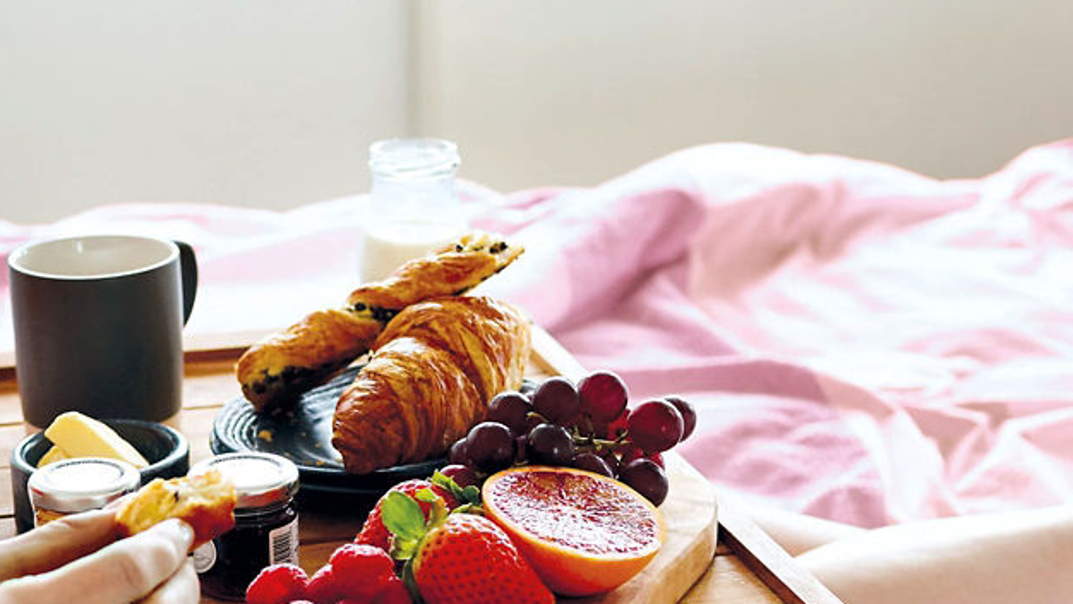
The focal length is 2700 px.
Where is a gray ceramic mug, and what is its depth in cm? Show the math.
Location: (100, 325)
Edge pixels: (47, 422), (137, 235)
Size in pixels = √((137 − 47)² + (422 − 235)²) = 208 px
Physical size ≈ 10.3 cm
Depth = focal length × physical size / size in pixels = 2700 × 10.3 / 208 = 133.7 cm
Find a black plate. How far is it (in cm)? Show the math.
Location: (311, 445)
Edge pixels: (218, 412), (427, 476)
Size in pixels = √((427 − 218)² + (476 − 412)²) = 219 px
Physical size ≈ 10.5 cm
Depth = focal length × physical size / size in pixels = 2700 × 10.5 / 219 = 129.5 cm
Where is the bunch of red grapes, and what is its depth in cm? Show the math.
Location: (576, 431)
Edge pixels: (449, 450), (696, 424)
Size in pixels = √((696 − 449)² + (450 − 424)²) = 248 px
Physical size ≈ 11.3 cm
Depth = focal length × physical size / size in pixels = 2700 × 11.3 / 248 = 123.0 cm
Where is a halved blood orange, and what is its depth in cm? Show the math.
Location: (575, 525)
Edge pixels: (484, 489), (653, 556)
Size in pixels = √((653 − 484)² + (556 − 489)²) = 182 px
Physical size ≈ 7.7 cm
Depth = focal length × physical size / size in pixels = 2700 × 7.7 / 182 = 114.2 cm
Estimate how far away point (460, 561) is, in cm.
110.7
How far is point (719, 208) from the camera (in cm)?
193.6
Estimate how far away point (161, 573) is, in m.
1.056
